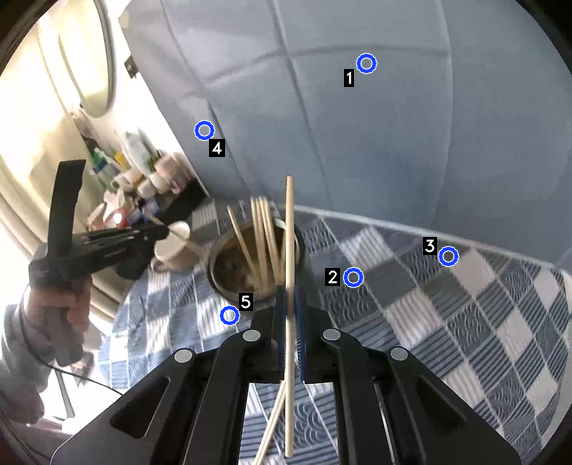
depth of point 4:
16.5 in
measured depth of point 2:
13.8 in
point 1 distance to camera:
7.3 in
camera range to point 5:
14.3 in
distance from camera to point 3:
12.2 in
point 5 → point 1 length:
17.0 in
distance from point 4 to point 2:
16.7 in
